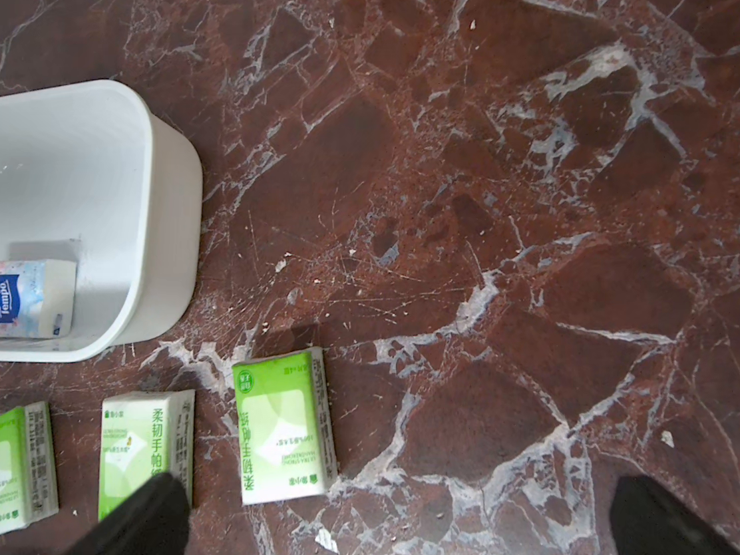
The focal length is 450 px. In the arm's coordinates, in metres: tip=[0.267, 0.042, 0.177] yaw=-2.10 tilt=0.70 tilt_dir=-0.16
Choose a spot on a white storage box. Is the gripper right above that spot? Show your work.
White storage box: pixel (51, 173)
Spot straight below the gripper: (486, 387)
Error right in the image: about -0.350 m
Error up in the image: about 0.144 m
Image right, in the arm's axes = (cos(yaw), sin(yaw)) = (cos(-2.10), sin(-2.10)) = (-0.505, -0.863)
Image up, in the arm's axes = (-sin(yaw), cos(yaw)) = (0.863, -0.505)
Move = error right * image right + error up * image up = -0.350 * (-0.505, -0.863) + 0.144 * (0.863, -0.505) = (0.301, 0.229) m
Target = tip + move = (0.267, 0.042) + (0.301, 0.229) = (0.568, 0.271) m
Distance to move = sqrt(0.301^2 + 0.229^2) = 0.378 m
Lined up (within 0.02 m)? 0.378 >= 0.02, so no
